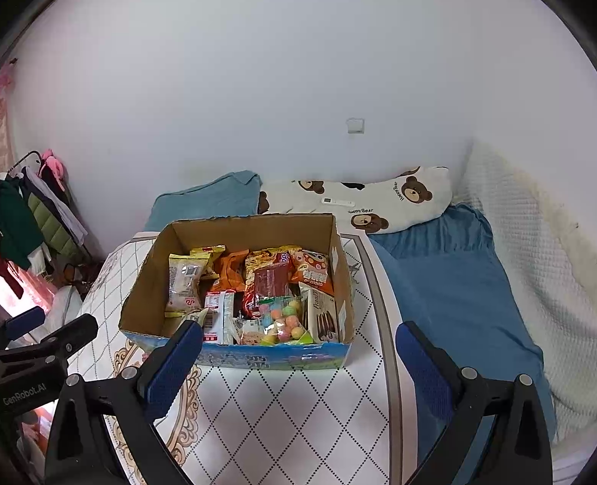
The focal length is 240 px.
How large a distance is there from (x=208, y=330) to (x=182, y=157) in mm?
1128

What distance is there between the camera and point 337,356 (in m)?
0.265

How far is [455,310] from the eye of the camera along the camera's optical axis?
67.1cm

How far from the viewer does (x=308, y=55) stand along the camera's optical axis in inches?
31.47

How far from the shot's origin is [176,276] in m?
0.375

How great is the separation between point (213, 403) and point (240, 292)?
0.655 feet

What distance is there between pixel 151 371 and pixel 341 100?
116.7 cm

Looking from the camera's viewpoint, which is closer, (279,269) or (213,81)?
(279,269)

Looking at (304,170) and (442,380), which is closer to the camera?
(442,380)

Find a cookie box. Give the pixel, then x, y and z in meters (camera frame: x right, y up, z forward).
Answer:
(323, 316), at (0.037, -0.111, 0.338)

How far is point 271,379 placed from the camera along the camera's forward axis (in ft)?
0.996

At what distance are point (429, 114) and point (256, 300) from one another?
1.196m

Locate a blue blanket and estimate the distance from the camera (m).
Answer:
(452, 286), 0.744 m

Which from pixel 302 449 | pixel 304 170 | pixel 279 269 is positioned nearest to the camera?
pixel 302 449

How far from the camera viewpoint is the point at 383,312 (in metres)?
0.367

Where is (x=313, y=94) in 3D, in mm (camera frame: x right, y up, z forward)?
(70, 691, 935)

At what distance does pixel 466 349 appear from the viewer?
0.563 m

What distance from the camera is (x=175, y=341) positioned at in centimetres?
8.5

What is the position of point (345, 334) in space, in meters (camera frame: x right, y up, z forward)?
(0.061, -0.119, 0.283)
